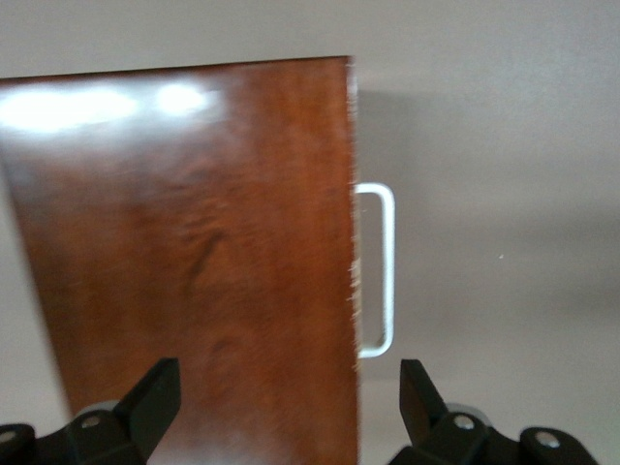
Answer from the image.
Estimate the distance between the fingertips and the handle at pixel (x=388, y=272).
About 14.1 in
